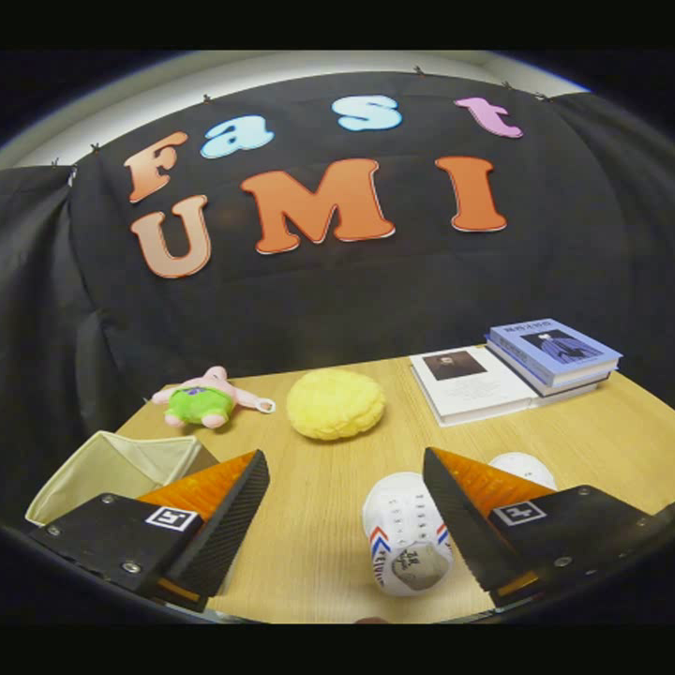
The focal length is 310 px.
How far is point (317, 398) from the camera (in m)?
0.45
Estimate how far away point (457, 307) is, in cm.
78.3
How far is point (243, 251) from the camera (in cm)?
73.9
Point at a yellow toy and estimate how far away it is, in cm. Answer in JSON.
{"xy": [333, 399], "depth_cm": 43.8}
